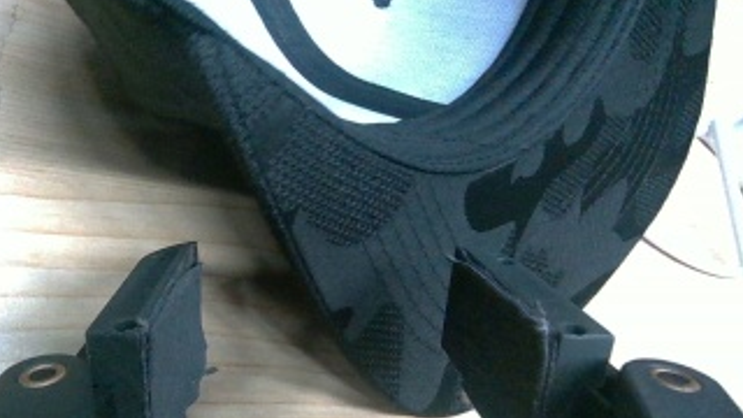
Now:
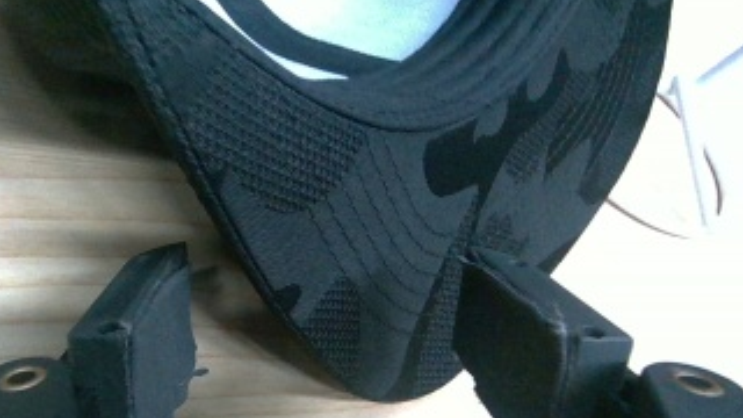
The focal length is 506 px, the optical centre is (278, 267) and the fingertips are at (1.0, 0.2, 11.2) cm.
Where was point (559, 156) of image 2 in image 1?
[594, 195]
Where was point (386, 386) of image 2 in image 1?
[425, 402]
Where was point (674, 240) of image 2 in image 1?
[711, 279]
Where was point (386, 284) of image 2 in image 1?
[428, 309]
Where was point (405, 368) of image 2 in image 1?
[443, 386]
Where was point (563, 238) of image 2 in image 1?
[597, 272]
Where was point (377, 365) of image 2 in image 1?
[417, 382]
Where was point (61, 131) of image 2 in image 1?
[140, 161]
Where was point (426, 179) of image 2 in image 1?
[466, 217]
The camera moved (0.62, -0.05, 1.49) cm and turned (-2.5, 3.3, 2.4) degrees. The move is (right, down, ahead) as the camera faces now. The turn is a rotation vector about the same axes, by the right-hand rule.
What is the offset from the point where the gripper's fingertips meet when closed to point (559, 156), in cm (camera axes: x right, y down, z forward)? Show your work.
In image 1: (594, 195)
Lens distortion: small
Corrected for the turn = (594, 195) rotated by (2.5, -3.3, -2.4) degrees = (553, 163)
Parallax in y = 163 - 156 = 7 px, too small to triangulate
Estimated depth ~ 15.3 cm
Right of the camera = (x - centre x) * depth / focal length = (559 - 278) * 15.3 / 506 = 8.5 cm
Down from the camera = (y - centre y) * depth / focal length = (156 - 267) * 15.3 / 506 = -3.4 cm
Offset = (right, down, depth) - fingertips = (8.5, -3.4, 15.3) - (1.0, 0.2, 11.2) = (7.5, -3.6, 4.1) cm
If I closed now, would that point be between the fingertips? no
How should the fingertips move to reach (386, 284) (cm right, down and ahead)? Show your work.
In image 1: (428, 309)
Lens distortion: small
Corrected for the turn = (428, 309) rotated by (2.5, -3.3, -2.4) degrees = (398, 281)
Parallax in x = 398 - 386 = 12 px
Pixels from centre = 398 - 278 = 120 px
Depth = (focal length * move right - pixels from centre * move ahead) / parallax = (506 * 0.62 - 120 * 1.49) / 12 = (313.72 - 178.8) / 12 = 134.92 / 12 = 11.2 cm
Right of the camera = (x - centre x) * depth / focal length = (386 - 278) * 11.2 / 506 = 2.4 cm
Down from the camera = (y - centre y) * depth / focal length = (284 - 267) * 11.2 / 506 = 0.4 cm
Offset = (right, down, depth) - fingertips = (2.4, 0.4, 11.2) - (1.0, 0.2, 11.2) = (1.4, 0.2, 0.0) cm
If I closed now, would that point be between the fingertips? yes
